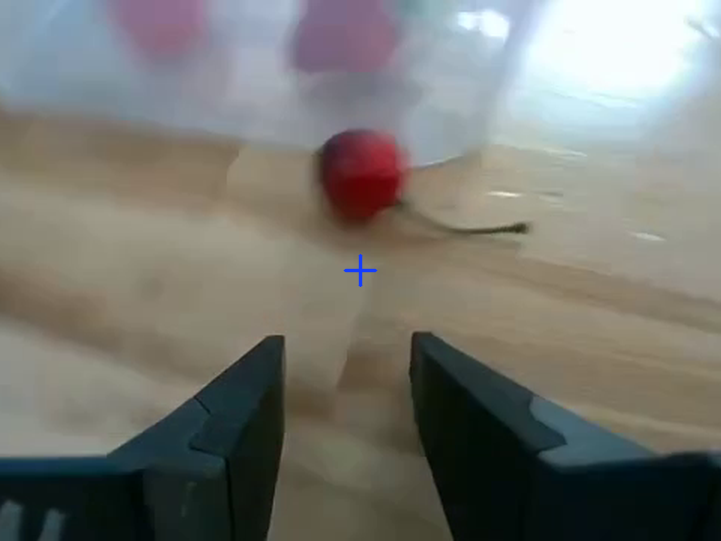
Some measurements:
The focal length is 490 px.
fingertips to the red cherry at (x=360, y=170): 1.9 in
